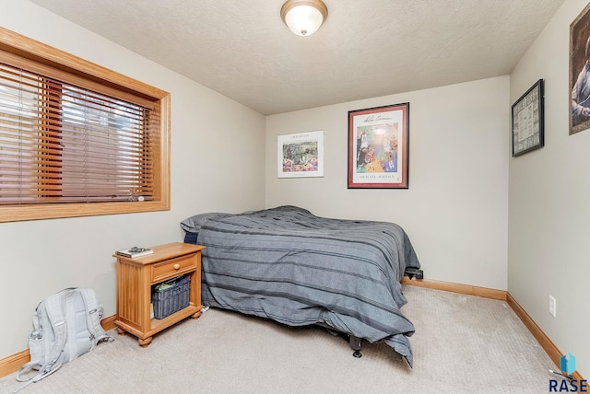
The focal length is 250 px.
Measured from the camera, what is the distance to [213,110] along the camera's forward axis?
9.81 ft

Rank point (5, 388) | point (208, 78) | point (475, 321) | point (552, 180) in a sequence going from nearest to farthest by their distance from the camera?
1. point (5, 388)
2. point (552, 180)
3. point (475, 321)
4. point (208, 78)

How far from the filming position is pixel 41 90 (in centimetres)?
176

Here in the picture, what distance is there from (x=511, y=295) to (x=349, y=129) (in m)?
2.45

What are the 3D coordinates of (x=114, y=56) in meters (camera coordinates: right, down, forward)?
(-1.45, -1.13, 2.04)

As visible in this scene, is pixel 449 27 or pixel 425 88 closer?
pixel 449 27

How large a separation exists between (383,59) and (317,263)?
188 centimetres

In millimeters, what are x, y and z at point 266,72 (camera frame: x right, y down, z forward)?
(-280, -1243, 2531)

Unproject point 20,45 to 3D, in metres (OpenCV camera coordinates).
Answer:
(-1.69, -0.93, 1.56)

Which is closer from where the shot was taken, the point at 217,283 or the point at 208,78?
the point at 217,283

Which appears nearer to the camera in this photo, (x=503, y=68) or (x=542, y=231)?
(x=542, y=231)

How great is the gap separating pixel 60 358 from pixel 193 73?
248 cm

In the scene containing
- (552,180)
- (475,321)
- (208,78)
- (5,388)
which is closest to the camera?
(5,388)

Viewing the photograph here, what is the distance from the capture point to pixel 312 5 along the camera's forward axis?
5.11 feet

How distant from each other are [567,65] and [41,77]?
3.40 meters

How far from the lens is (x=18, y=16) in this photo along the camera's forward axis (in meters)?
1.57

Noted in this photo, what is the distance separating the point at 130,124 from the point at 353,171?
8.16 feet

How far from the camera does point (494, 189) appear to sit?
8.67 ft

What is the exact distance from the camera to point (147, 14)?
172 cm

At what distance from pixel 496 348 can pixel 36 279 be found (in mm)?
3116

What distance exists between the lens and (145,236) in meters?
2.27

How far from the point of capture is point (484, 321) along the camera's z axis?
2.13m

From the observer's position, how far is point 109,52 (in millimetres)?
2010
